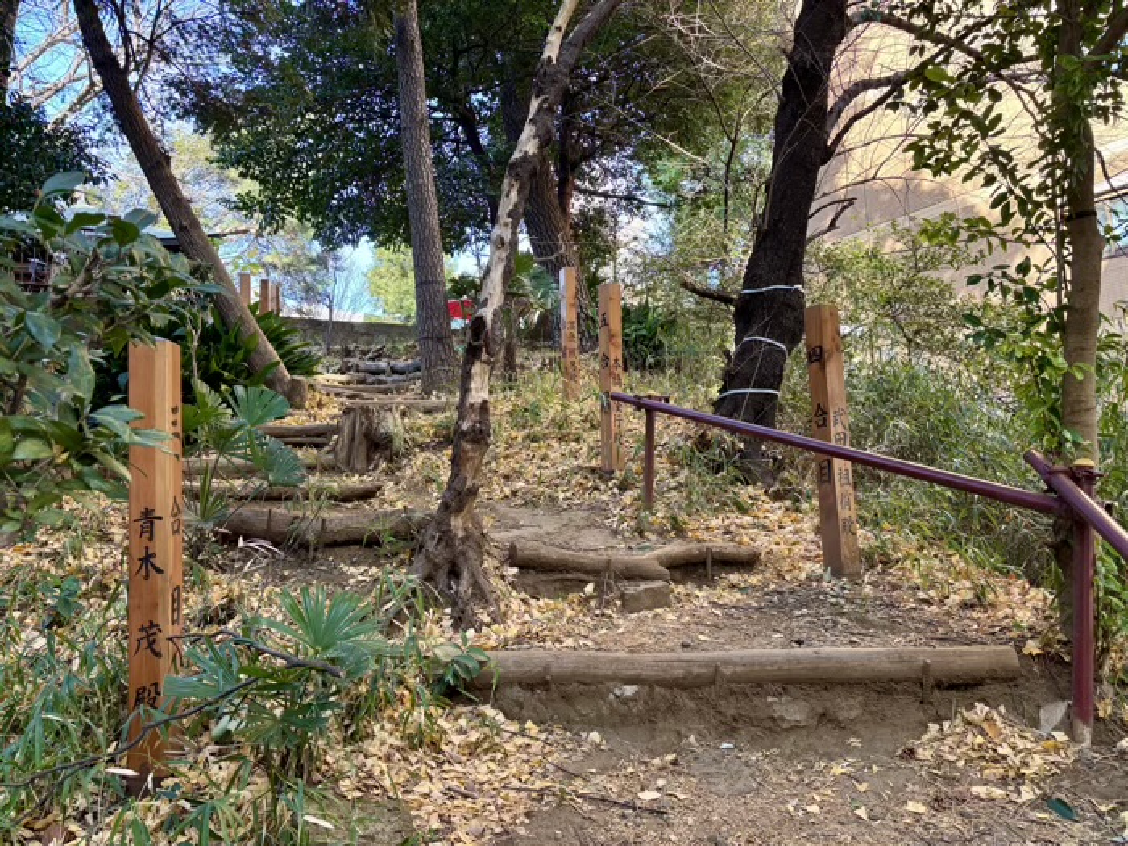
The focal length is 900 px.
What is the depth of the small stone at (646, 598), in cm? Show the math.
Opposite edges: (620, 599), (672, 593)
Actual span ≈ 23.8 cm
Span in the image = √((672 - 620)² + (599 - 593)²) = 52 px
Depth = focal length × actual span / span in the image = 900 × 23.8 / 52 = 411.9 cm
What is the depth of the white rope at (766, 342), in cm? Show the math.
Opposite edges: (743, 338), (789, 352)
Actual span ≈ 29.9 cm
Span in the image = √((789 - 743)² + (352 - 338)²) = 48 px
Depth = focal length × actual span / span in the image = 900 × 29.9 / 48 = 560.6 cm
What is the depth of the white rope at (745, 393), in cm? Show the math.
Opposite edges: (719, 393), (780, 392)
Actual span ≈ 38.8 cm
Span in the image = √((780 - 719)² + (393 - 392)²) = 61 px
Depth = focal length × actual span / span in the image = 900 × 38.8 / 61 = 572.5 cm
